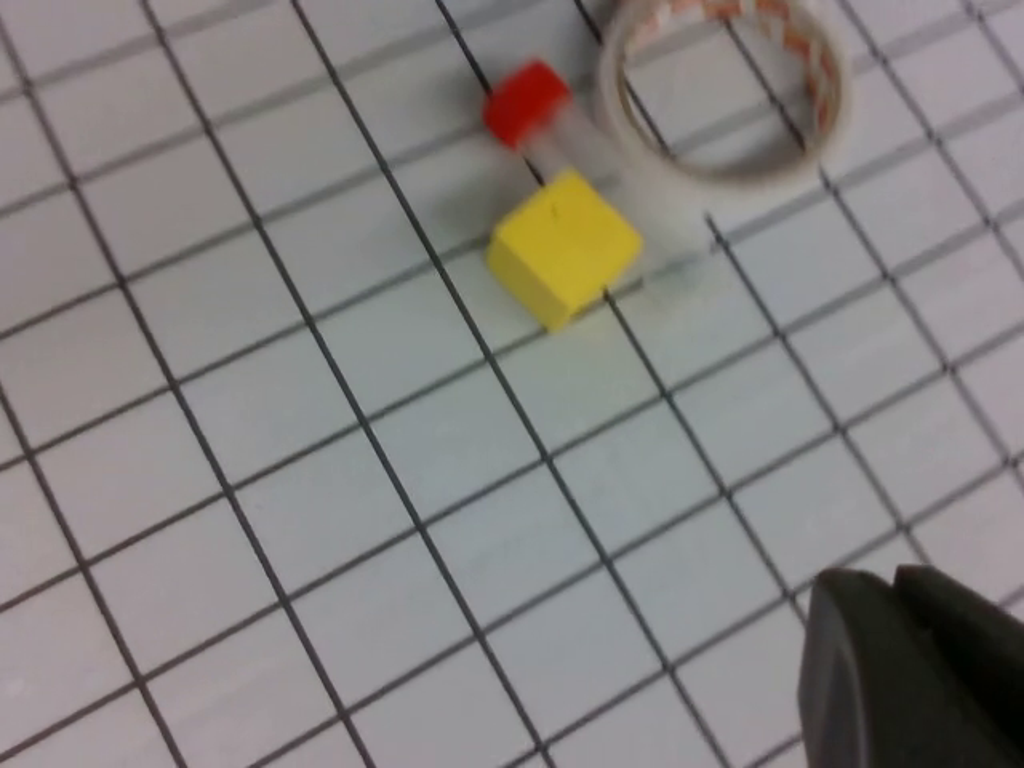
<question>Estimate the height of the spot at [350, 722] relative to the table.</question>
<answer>about 0.0 inches</answer>
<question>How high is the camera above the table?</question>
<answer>about 12.8 inches</answer>
